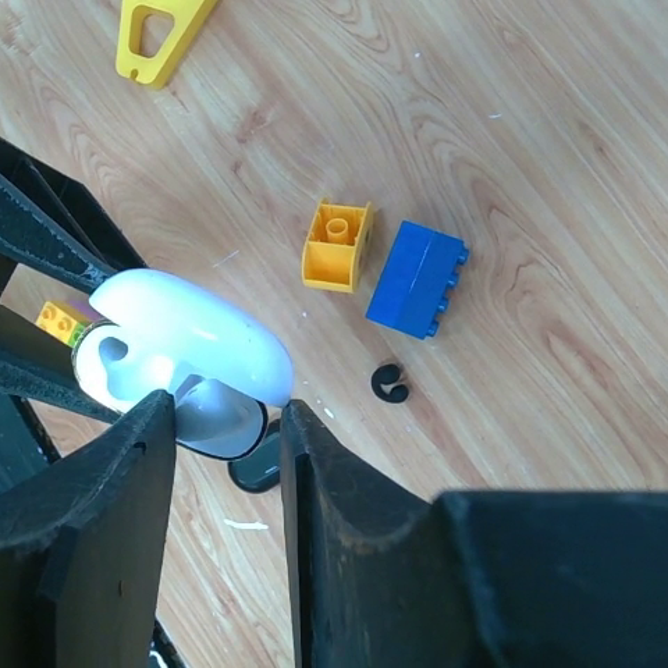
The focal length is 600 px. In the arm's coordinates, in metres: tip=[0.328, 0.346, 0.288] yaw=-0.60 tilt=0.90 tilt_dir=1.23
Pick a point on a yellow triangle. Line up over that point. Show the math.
Yellow triangle: at (150, 70)
Where the gripper would land: (230, 401)
Gap right in the picture ~ -0.152 m
Gap up in the picture ~ 0.203 m
Picture right, in the arm's axes = (cos(yaw), sin(yaw)) = (cos(-0.60), sin(-0.60)) = (0.825, -0.565)
Picture up, in the arm's axes = (-sin(yaw), cos(yaw)) = (0.565, 0.825)
Move = gap right * picture right + gap up * picture up = -0.152 * (0.825, -0.565) + 0.203 * (0.565, 0.825) = (-0.011, 0.253) m
Target = tip + move = (0.328, 0.346) + (-0.011, 0.253) = (0.317, 0.599) m
Distance to move = sqrt((-0.011)**2 + 0.253**2) = 0.253 m
Lined up before the move (within 0.02 m)? 0.253 >= 0.02, so no
